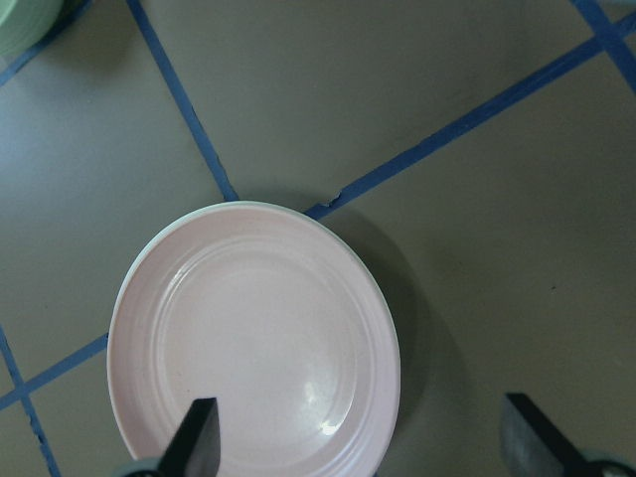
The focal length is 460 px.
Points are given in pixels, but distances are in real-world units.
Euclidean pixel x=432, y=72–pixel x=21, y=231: 0.344 m
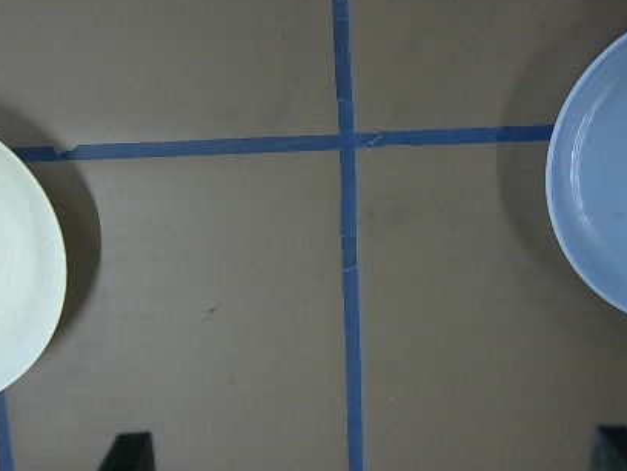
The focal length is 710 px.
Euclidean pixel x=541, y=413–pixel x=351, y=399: 0.130 m
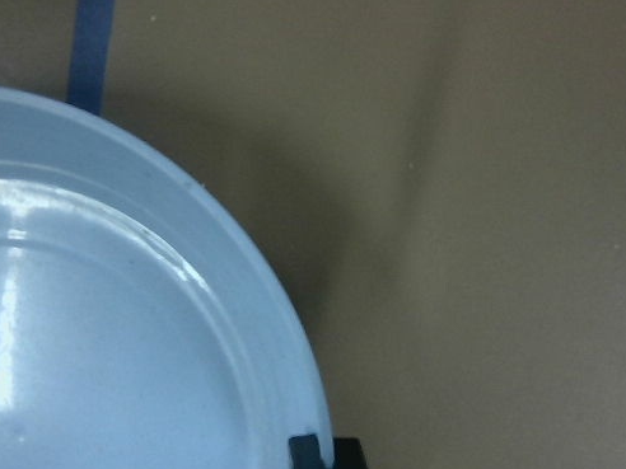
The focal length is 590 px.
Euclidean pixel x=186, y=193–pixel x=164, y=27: 0.045 m
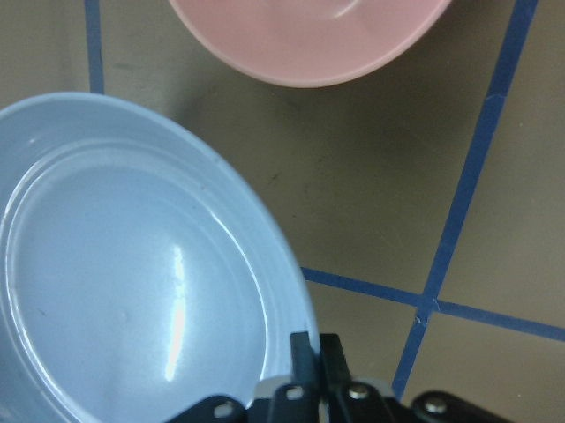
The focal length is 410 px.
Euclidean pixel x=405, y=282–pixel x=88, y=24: 0.258 m
